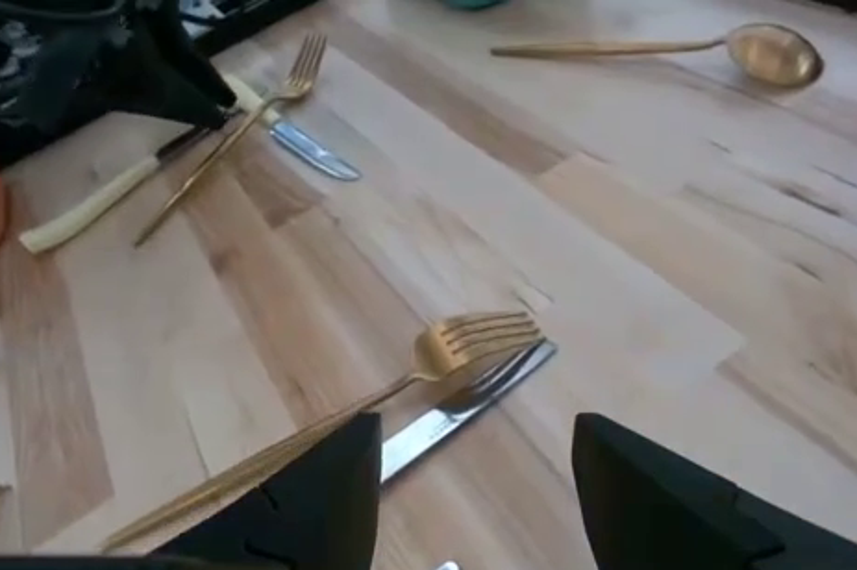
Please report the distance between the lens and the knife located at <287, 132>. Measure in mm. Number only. 442
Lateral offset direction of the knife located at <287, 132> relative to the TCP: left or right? left
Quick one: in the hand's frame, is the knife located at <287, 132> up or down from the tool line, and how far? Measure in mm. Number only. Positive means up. 41
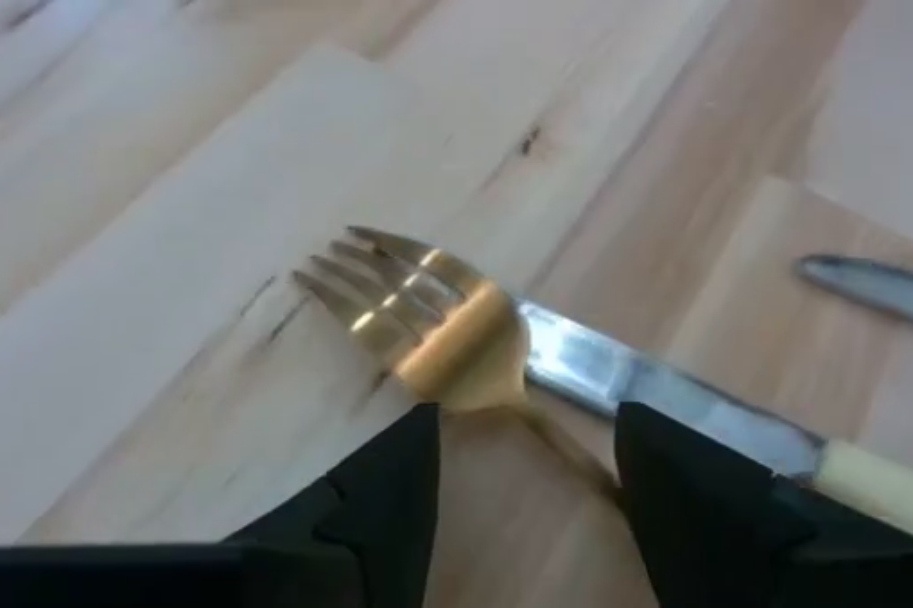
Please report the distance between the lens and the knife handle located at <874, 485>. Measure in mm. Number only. 117
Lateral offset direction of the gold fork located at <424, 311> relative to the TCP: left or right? left
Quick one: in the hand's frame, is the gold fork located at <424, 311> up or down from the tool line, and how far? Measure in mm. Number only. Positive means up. 19
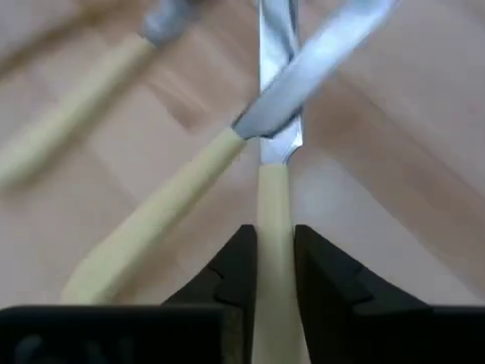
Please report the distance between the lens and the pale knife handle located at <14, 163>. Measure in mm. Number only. 170
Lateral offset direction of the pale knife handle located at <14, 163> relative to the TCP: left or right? left
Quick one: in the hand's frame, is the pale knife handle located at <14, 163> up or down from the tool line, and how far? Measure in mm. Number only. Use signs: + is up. 6
